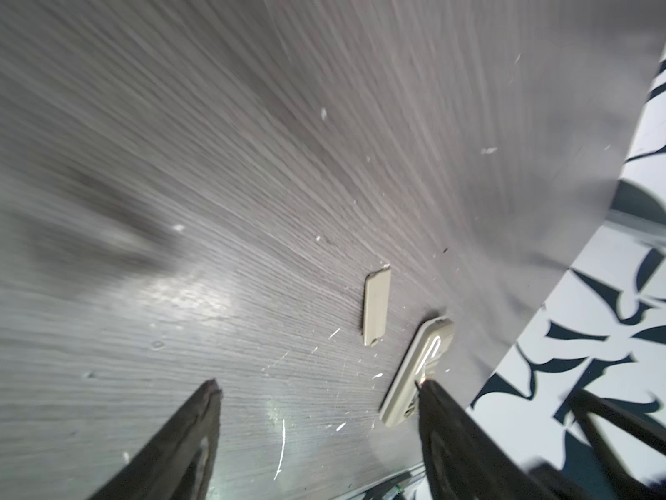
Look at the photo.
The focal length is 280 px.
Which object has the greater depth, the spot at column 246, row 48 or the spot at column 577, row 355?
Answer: spot at column 577, row 355
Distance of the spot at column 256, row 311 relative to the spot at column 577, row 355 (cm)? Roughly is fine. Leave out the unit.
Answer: 87
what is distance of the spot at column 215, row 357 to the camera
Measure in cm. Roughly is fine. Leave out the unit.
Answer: 14
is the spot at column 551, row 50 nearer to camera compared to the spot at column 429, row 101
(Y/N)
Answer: N
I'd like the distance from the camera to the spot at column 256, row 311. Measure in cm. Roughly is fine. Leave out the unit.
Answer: 15
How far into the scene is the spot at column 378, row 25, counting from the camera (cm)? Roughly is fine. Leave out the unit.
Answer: 11
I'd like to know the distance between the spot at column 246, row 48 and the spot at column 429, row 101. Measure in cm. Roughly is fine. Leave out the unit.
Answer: 11
